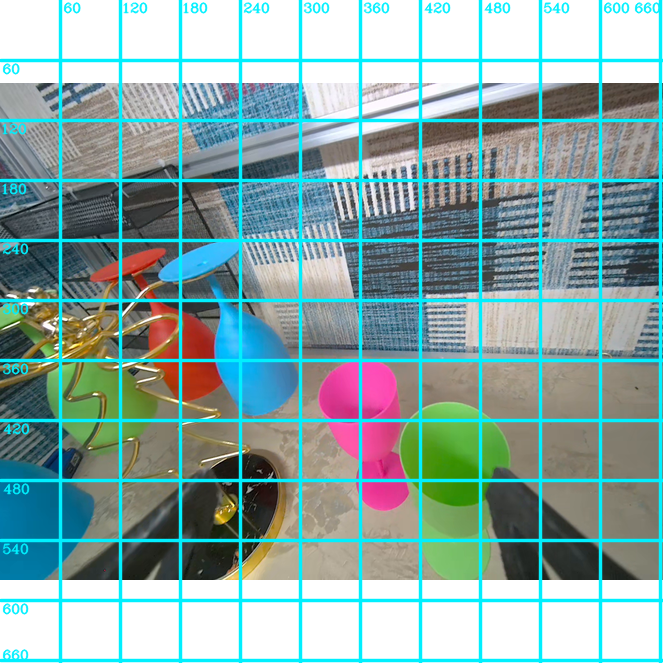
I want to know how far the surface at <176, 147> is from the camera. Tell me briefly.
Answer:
0.507 meters from the camera.
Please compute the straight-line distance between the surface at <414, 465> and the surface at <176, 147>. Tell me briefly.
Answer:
About 0.594 meters, straight-line.
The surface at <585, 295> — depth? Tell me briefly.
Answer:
That's 0.407 meters.
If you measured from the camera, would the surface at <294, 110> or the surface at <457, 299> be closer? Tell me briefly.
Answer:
The surface at <294, 110>, it seems.
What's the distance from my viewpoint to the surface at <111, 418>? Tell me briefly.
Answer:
I'd estimate 0.301 meters.
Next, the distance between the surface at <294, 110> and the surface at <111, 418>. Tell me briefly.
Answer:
My estimate is 0.428 meters.
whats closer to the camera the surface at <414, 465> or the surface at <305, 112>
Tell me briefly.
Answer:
I'd say the surface at <414, 465>.
